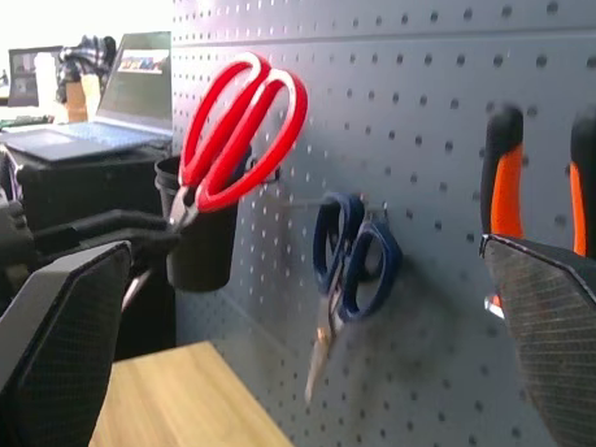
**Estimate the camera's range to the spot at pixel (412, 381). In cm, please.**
34.4

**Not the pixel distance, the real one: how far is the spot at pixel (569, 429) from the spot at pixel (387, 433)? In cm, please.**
31.7

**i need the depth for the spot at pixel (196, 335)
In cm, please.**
74.9

